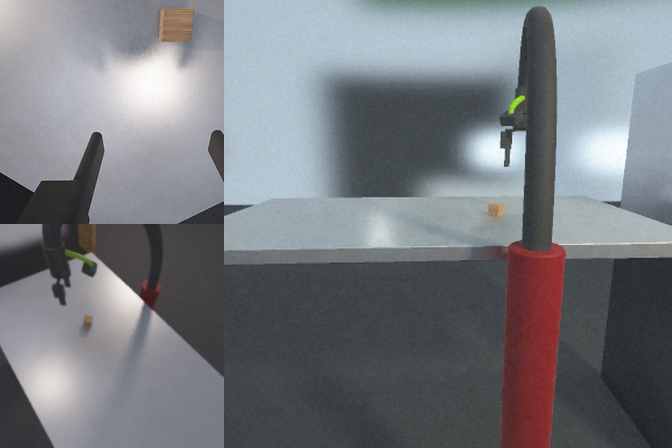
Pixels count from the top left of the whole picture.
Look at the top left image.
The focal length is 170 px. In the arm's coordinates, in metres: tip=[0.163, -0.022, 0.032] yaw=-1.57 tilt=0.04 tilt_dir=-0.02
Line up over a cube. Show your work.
Cube: pixel (176, 24)
Going straight down, the gripper lands at: (148, 89)
Error right in the picture: about 0.026 m
Error up in the picture: about 0.079 m
Picture right, in the arm's axes = (cos(yaw), sin(yaw)) = (cos(-1.57), sin(-1.57)) = (0.001, -1.000)
Picture up, in the arm's axes = (-sin(yaw), cos(yaw)) = (1.000, 0.001)
Move = error right * picture right + error up * picture up = 0.026 * (0.001, -1.000) + 0.079 * (1.000, 0.001) = (0.079, -0.026) m
Goal = tip + move = (0.163, -0.022) + (0.079, -0.026) = (0.242, -0.048) m
Distance to move = sqrt(0.079^2 + (-0.026)^2) = 0.083 m
Already lined up (within 0.02 m)? 0.083 >= 0.02, so no
